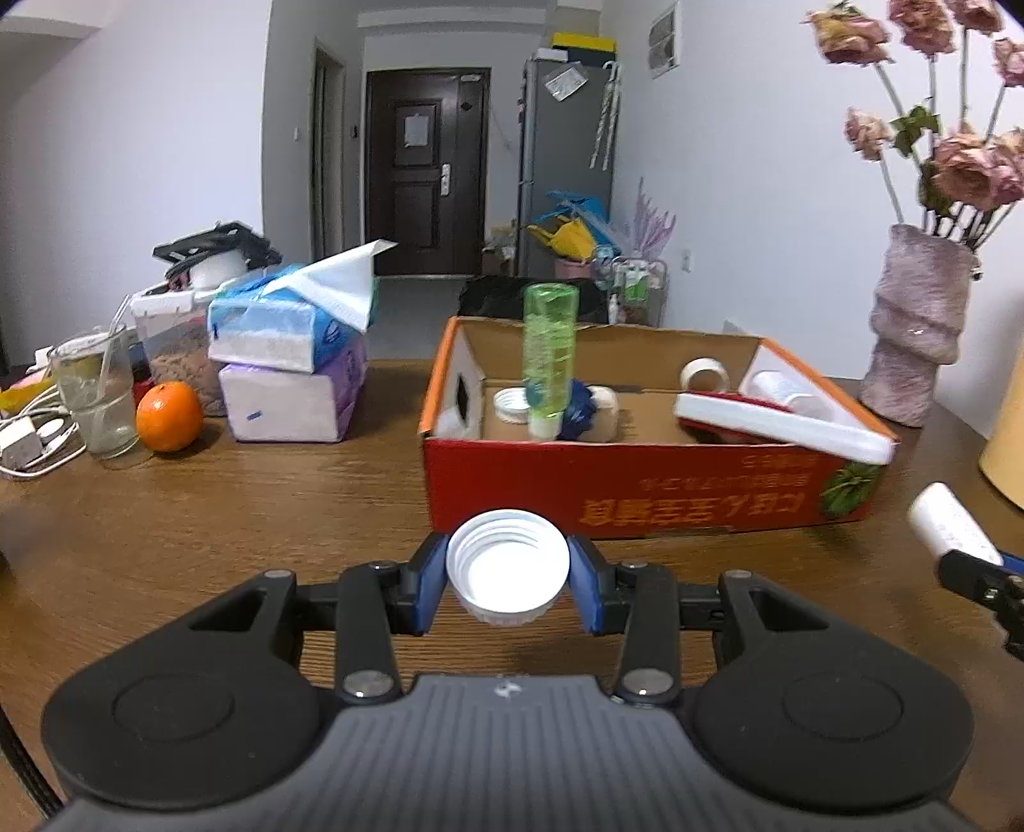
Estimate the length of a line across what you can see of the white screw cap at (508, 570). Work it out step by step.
Physical span ≈ 3.4 cm
Edge pixels: (508, 509), (508, 626)
Span in pixels = 626 - 509 = 117 px
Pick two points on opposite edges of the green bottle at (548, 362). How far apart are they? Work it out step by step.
Physical span ≈ 3.3 cm
Edge pixels: (523, 361), (573, 363)
Span in pixels = √((573 - 523)² + (363 - 361)²) = 50 px
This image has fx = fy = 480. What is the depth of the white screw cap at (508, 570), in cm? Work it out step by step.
Depth = focal length · physical span / span in pixels = 480 · 3.4 / 117 = 13.9 cm
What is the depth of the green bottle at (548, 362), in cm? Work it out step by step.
Depth = focal length · physical span / span in pixels = 480 · 3.3 / 50 = 31.7 cm
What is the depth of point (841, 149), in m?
0.75
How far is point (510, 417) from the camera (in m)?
0.40
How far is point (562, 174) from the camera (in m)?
2.56
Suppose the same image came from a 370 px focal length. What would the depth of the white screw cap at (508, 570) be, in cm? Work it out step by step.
Depth = focal length · physical span / span in pixels = 370 · 3.4 / 117 = 10.8 cm
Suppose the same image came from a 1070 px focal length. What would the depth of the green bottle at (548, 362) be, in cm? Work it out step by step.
Depth = focal length · physical span / span in pixels = 1070 · 3.3 / 50 = 70.6 cm
